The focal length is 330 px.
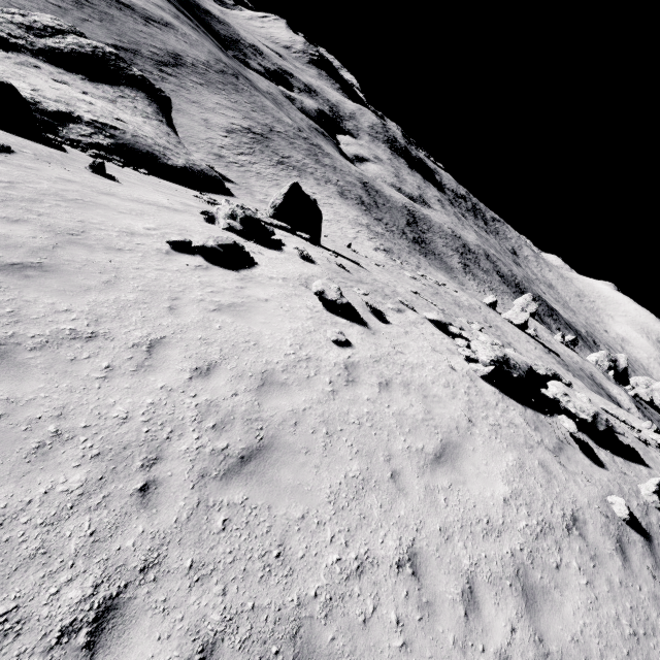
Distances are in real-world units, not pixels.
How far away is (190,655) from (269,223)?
55.5 feet

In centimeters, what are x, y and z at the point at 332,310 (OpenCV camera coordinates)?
(8, -58, 1003)

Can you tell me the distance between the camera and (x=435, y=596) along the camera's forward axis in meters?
5.02

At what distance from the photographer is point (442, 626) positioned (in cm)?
476

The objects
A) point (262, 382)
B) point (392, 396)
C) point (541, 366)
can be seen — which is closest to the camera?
point (262, 382)

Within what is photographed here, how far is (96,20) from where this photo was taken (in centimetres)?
5059

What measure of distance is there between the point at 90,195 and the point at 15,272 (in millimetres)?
5168

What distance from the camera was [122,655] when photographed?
10.8 ft

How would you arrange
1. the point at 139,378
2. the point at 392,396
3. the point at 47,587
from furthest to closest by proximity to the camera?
the point at 392,396 → the point at 139,378 → the point at 47,587

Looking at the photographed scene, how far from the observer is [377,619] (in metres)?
4.46

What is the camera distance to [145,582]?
12.4 feet

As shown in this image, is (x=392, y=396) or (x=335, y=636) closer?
(x=335, y=636)

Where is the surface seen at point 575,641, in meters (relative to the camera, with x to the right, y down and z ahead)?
(3.97, 5.04, 5.33)

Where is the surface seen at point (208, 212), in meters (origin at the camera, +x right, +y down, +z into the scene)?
(-4.68, -4.53, 12.76)

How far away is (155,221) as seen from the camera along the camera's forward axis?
34.6 feet

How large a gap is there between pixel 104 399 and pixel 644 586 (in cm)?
1067

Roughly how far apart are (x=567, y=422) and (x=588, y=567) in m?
3.80

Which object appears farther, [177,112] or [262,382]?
[177,112]

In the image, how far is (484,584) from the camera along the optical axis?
550 cm

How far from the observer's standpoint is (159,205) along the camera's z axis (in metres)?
12.2

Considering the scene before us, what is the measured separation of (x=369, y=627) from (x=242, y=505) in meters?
2.29

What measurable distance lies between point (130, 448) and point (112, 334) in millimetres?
2466

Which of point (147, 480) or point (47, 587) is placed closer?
point (47, 587)
